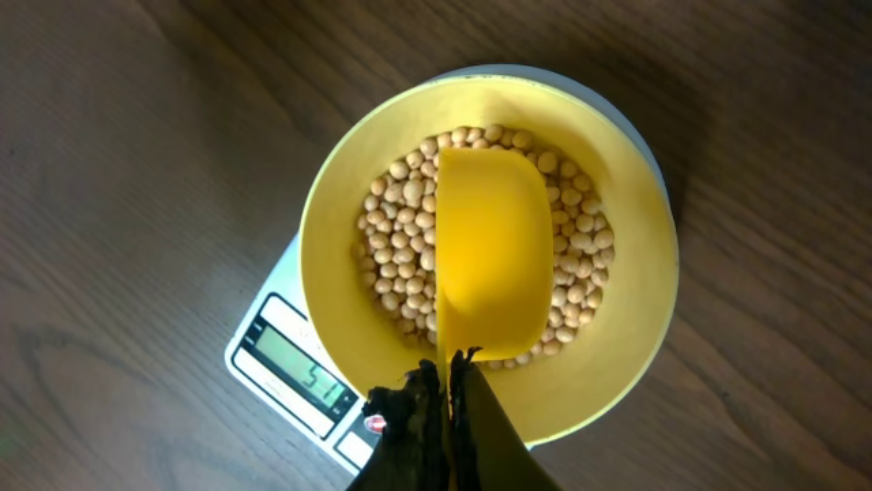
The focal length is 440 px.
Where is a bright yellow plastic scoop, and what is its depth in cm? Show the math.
Pixel: (495, 250)
Edge pixels: (494, 150), (494, 359)
Size in the image = 359 - 150 = 209 px
Real size ≈ 5.8 cm
Depth = focal length * real size / size in the image = 440 * 5.8 / 209 = 12.2 cm
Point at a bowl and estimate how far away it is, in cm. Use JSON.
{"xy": [555, 393], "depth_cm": 15.6}
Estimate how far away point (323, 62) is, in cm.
22.4
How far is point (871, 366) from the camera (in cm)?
19.8
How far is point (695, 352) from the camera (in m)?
0.211
